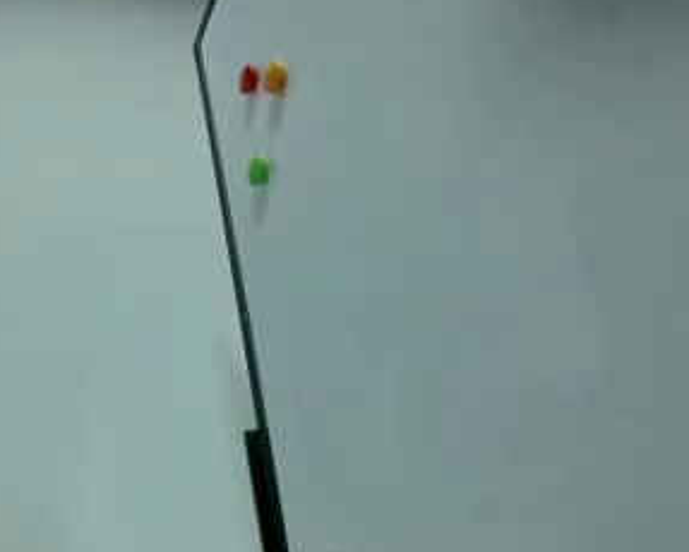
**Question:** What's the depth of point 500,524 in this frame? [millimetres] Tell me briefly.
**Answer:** Somewhere near 132 mm.

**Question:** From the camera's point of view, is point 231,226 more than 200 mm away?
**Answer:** Yes.

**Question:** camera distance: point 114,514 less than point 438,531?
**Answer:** No.

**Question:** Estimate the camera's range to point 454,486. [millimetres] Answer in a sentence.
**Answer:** I'd say 155 mm.

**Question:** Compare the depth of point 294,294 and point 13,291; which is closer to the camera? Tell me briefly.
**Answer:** Should be point 294,294.

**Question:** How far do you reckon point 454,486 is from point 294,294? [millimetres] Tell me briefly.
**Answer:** About 182 mm, straight-line.

